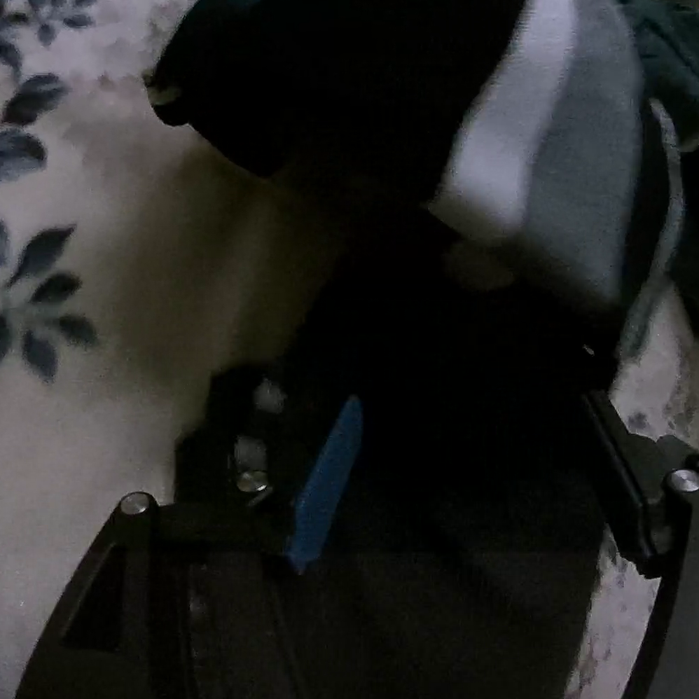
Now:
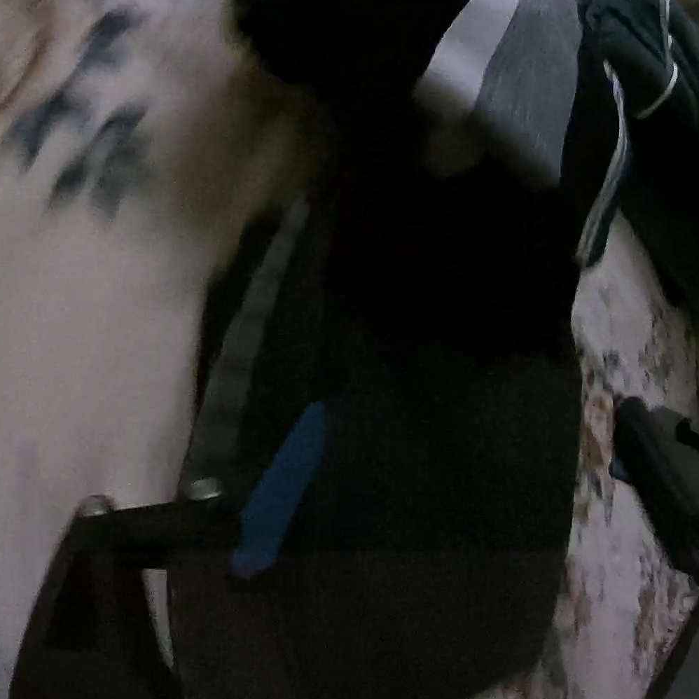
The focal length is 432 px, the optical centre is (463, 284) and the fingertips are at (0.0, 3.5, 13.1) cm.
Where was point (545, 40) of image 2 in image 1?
[599, 96]
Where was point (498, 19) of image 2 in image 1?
[542, 80]
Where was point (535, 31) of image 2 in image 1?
[587, 87]
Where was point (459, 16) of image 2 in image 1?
[491, 80]
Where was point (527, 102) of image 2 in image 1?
[580, 195]
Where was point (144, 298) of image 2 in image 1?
[104, 481]
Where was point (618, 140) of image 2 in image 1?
[674, 211]
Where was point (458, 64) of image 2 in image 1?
[494, 158]
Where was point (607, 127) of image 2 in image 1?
[657, 188]
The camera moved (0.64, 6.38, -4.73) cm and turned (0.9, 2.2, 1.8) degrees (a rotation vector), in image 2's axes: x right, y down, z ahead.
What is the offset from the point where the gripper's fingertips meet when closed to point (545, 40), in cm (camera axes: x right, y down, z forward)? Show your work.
In image 1: (599, 96)
Lens distortion: too large to triangulate
Depth ≈ 22.8 cm
Right of the camera ≈ 5.0 cm
Down from the camera ≈ -14.8 cm
Offset = (right, down, depth) - fingertips = (5.0, -14.8, 22.8) - (0.0, 3.5, 13.1) = (5.0, -18.3, 9.7) cm
If I closed now, would that point be between the fingertips? no
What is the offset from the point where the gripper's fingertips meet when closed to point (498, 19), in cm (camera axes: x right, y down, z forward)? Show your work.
In image 1: (542, 80)
Lens distortion: too large to triangulate
Depth ≈ 19.3 cm
Right of the camera ≈ 1.8 cm
Down from the camera ≈ -13.7 cm
Offset = (right, down, depth) - fingertips = (1.8, -13.7, 19.3) - (0.0, 3.5, 13.1) = (1.8, -17.2, 6.2) cm
If I closed now, would that point be between the fingertips? no
